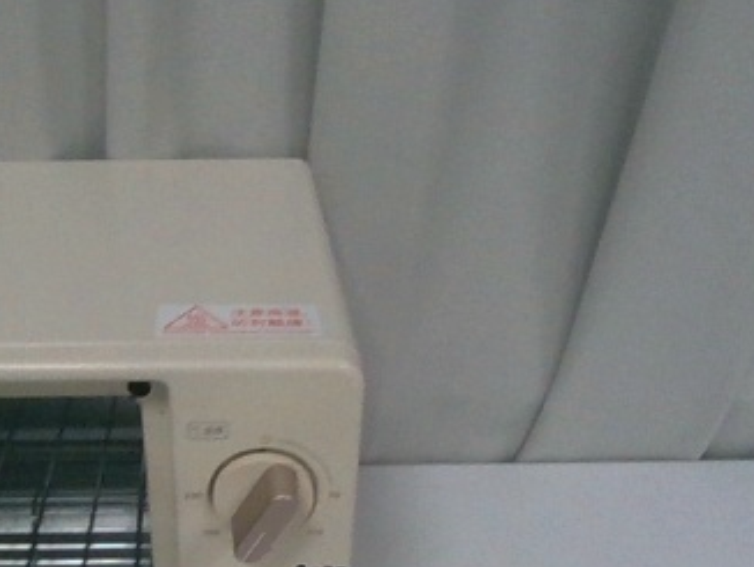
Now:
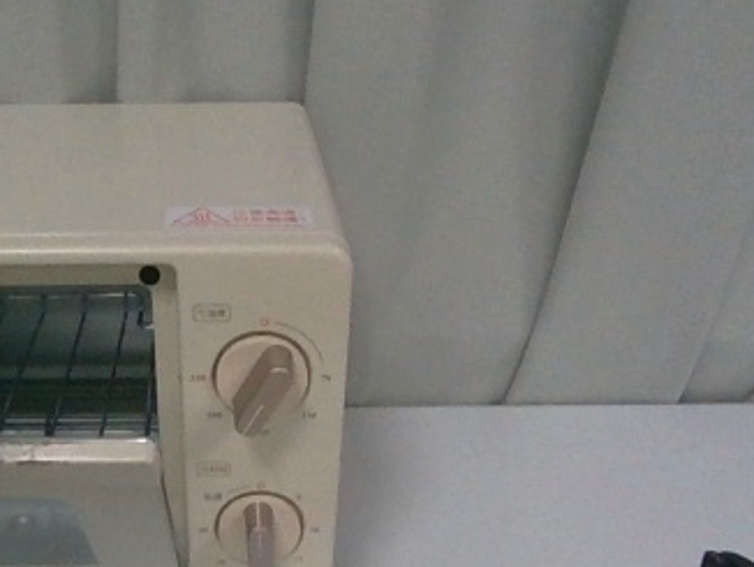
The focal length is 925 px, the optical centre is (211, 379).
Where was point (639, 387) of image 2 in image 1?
[661, 445]
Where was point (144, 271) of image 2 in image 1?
[133, 385]
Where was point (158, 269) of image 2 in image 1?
[148, 384]
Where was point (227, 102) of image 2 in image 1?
[226, 158]
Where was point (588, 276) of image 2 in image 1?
[610, 336]
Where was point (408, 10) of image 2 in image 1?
[421, 63]
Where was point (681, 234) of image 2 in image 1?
[710, 295]
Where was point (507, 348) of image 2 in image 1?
[522, 405]
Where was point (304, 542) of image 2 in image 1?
out of view
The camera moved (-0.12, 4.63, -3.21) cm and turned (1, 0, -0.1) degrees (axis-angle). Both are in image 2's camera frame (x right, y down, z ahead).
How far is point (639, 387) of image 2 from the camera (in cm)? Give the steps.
Match in image 1: (661, 445)
Lens distortion: small
Corrected for the turn = (661, 445) rotated by (-1, 0, 0.1) degrees = (662, 462)
Parallax in y = 462 - 387 = 75 px
Pixels from centre = 462 - 379 = 83 px
Depth = (focal length * move down - pixels from centre * move ahead) / parallax = (925 * 4.63 - 83 * (-3.21)) / 75 = (4282.75 - (-266.43)) / 75 = 4549.18 / 75 = 60.7 cm
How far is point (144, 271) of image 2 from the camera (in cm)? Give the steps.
Match in image 1: (133, 385)
Lens distortion: small
Corrected for the turn = (133, 385) rotated by (-1, 0, 0.1) degrees = (133, 401)
Parallax in y = 401 - 271 = 130 px
Pixels from centre = 401 - 379 = 22 px
Depth = (focal length * move down - pixels from centre * move ahead) / parallax = (925 * 4.63 - 22 * (-3.21)) / 130 = (4282.75 - (-70.62)) / 130 = 4353.37 / 130 = 33.5 cm
